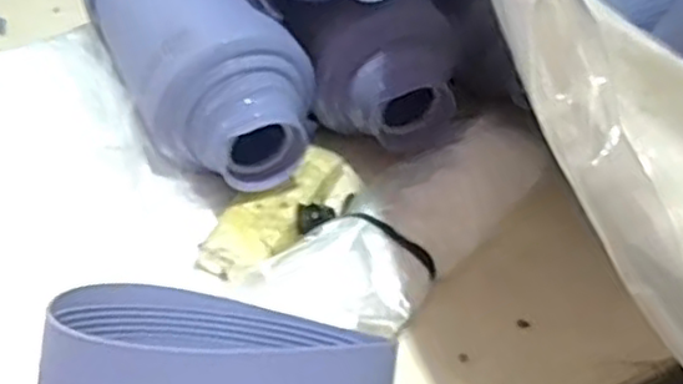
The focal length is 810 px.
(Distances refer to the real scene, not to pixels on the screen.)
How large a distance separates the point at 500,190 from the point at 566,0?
12.97 inches

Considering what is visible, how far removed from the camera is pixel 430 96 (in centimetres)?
73.7

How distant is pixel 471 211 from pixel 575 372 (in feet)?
0.52

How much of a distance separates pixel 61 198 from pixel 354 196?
0.26m

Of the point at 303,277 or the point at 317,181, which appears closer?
the point at 303,277

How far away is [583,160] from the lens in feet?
1.44

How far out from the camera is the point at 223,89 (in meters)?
0.67

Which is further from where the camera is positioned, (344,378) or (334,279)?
(334,279)

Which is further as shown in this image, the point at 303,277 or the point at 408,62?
the point at 408,62

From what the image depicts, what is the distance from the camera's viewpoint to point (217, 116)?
66.2cm

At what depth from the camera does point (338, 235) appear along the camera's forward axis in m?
0.68

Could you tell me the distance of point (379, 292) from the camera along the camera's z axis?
627 millimetres

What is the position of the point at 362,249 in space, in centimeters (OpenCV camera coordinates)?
(1.5, 4.5, 65.0)

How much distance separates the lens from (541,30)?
1.465 ft

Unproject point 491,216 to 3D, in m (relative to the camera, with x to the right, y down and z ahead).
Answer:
(0.133, 0.021, 0.745)

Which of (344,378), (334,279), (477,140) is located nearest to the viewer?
(344,378)

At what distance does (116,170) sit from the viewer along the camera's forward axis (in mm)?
712

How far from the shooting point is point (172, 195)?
707 millimetres

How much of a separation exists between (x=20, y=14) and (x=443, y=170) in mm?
543

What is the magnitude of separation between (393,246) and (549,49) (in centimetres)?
26.2

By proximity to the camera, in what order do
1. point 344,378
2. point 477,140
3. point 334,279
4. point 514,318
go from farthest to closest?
point 477,140
point 514,318
point 334,279
point 344,378

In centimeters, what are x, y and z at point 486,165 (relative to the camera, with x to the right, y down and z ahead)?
(13.0, -2.6, 75.3)

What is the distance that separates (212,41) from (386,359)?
38.7 centimetres
